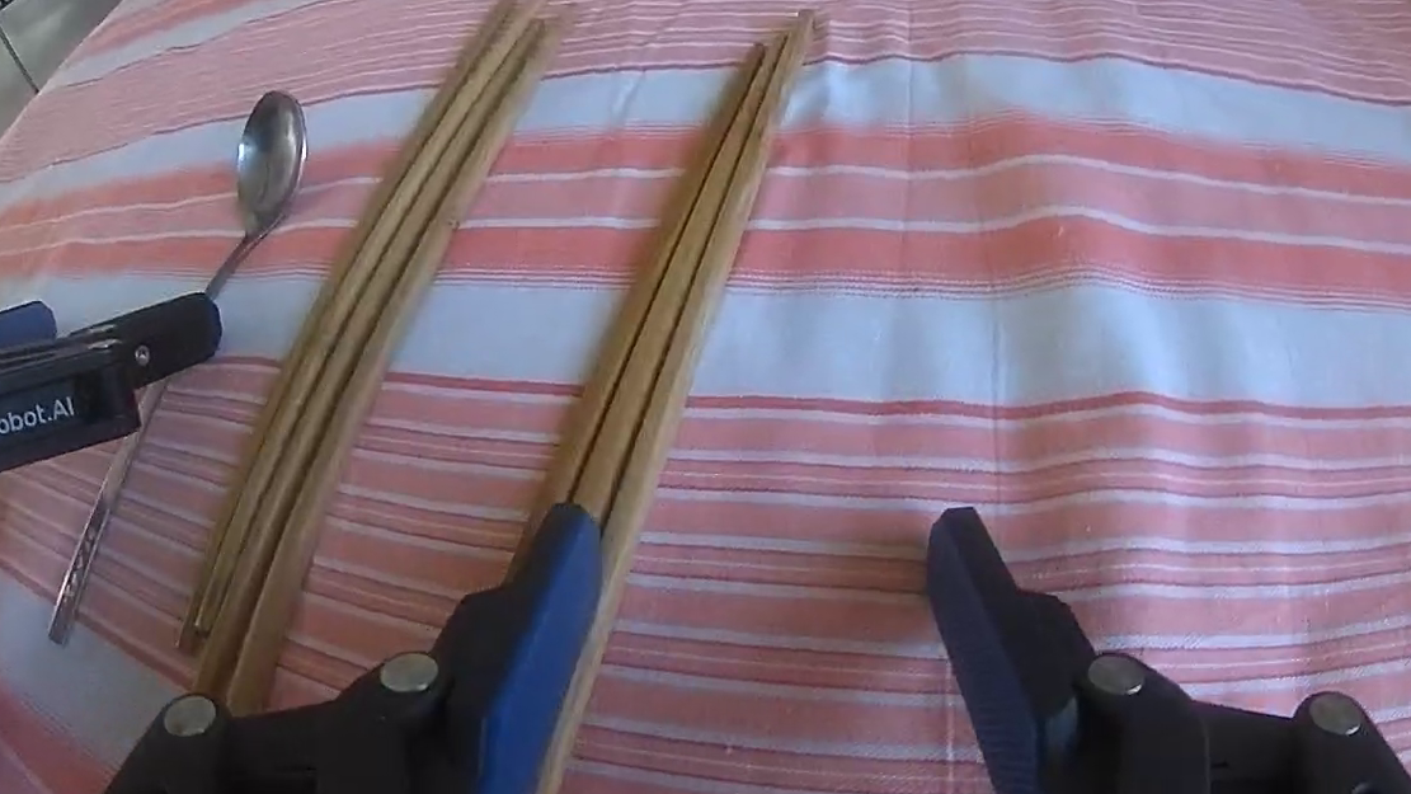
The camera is 4.9 inches above the table.
